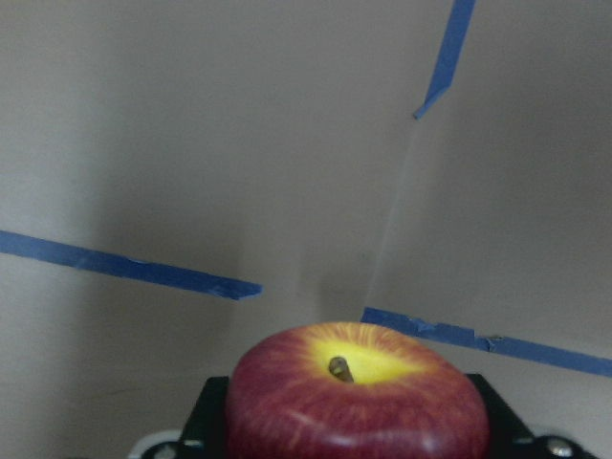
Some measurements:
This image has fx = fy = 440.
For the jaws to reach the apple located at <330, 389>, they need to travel 0.6 cm left, 1.6 cm up and 3.1 cm back.
